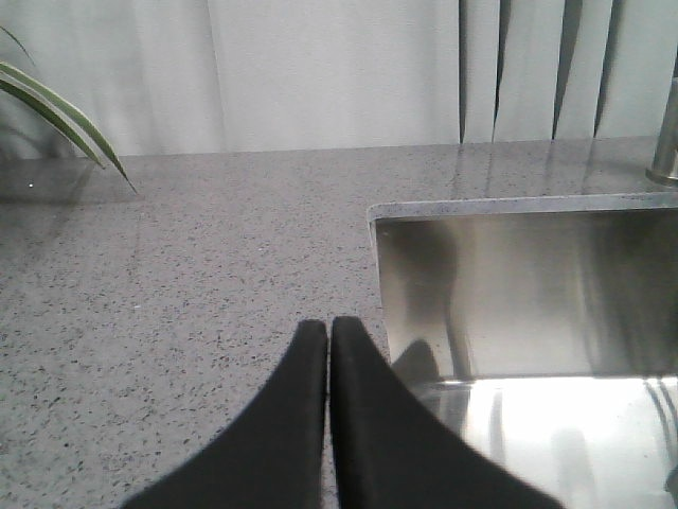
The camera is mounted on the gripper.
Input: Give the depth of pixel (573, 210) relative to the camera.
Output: Close to 47.1 centimeters.
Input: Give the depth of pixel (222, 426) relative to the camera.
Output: Close to 24.1 centimeters.
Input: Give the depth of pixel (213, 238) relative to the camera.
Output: Close to 41.8 centimeters.
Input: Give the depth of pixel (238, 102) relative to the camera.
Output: Close to 59.4 centimeters.
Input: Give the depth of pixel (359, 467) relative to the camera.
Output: Close to 6.6 centimeters.
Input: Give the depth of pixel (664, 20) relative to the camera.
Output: Close to 56.1 centimeters.
